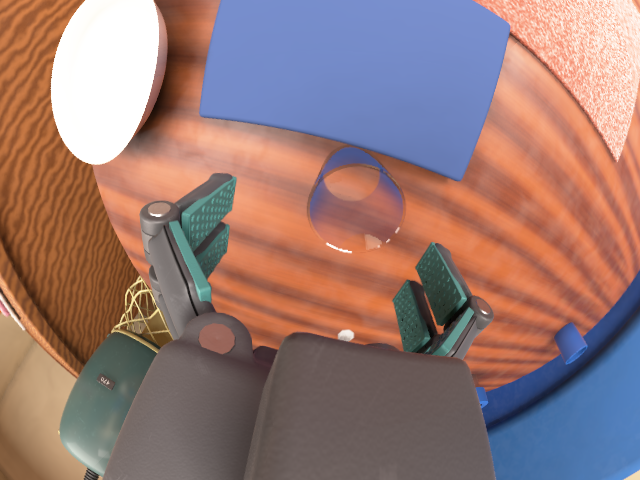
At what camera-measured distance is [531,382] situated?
1.879ft

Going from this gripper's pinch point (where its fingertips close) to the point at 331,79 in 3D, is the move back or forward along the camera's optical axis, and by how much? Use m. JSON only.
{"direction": "forward", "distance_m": 0.028}

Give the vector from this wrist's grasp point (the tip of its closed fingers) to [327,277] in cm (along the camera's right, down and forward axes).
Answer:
(0.7, 4.4, 17.1)

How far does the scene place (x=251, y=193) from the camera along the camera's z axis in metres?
0.251

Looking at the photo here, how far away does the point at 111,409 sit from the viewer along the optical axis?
0.347 metres

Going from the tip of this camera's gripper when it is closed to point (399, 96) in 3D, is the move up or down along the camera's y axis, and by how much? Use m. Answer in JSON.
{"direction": "up", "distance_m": 0.122}

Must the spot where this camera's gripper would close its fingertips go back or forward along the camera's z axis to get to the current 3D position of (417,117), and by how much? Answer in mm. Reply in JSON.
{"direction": "forward", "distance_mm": 38}

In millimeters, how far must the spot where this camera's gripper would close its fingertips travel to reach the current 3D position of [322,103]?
122

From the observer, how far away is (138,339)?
56.1 cm

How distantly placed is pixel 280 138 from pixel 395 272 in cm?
20.9

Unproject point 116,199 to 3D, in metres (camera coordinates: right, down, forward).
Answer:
(-0.303, -0.060, 0.266)

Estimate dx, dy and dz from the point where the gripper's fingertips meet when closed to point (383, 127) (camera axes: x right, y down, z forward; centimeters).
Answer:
(5.0, -9.8, 4.7)

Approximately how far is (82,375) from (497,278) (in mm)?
1024

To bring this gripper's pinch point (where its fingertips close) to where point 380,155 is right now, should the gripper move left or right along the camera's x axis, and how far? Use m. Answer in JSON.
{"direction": "right", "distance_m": 0.056}

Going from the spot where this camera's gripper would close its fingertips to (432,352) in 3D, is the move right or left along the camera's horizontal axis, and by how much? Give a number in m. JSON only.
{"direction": "right", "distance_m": 0.034}

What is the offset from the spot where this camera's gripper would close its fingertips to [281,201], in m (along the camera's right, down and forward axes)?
(-0.044, -0.045, 0.118)

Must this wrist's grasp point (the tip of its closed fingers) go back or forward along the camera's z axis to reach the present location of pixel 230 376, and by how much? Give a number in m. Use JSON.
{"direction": "back", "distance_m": 0.098}

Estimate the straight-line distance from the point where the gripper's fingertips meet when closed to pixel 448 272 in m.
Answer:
0.068

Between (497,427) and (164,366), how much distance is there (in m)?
1.175

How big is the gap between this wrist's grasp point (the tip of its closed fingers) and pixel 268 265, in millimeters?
184
